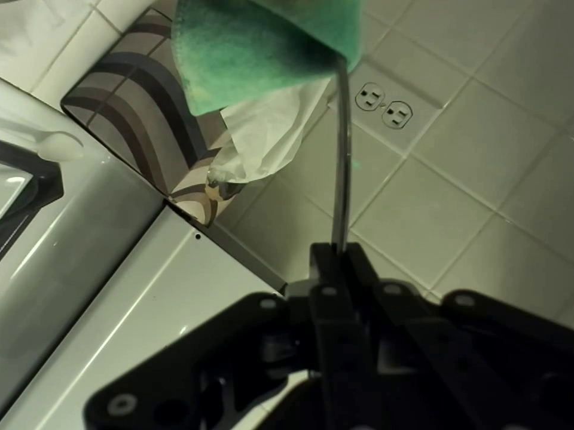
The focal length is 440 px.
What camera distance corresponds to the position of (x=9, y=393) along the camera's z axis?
0.44 metres

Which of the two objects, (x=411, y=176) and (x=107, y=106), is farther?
(x=411, y=176)

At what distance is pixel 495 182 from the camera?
0.49 m

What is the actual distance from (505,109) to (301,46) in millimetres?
428

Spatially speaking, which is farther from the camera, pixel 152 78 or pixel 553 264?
pixel 553 264

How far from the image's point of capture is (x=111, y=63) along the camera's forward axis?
1.154 ft

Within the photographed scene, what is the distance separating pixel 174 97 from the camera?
0.34 m

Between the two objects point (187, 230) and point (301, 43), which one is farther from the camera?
point (187, 230)

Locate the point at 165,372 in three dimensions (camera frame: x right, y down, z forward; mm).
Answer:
(-26, 34, 92)

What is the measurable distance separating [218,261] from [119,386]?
0.32m

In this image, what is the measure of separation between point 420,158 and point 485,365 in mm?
441

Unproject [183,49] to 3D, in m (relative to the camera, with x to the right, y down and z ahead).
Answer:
(-0.034, -0.055, 0.144)

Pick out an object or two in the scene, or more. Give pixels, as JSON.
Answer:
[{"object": "fork", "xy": [343, 162]}]

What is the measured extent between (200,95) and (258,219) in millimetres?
382

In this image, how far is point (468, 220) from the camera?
0.49 meters

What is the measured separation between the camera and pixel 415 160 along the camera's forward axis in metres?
0.51

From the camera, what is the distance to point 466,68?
516mm

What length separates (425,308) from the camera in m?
0.12
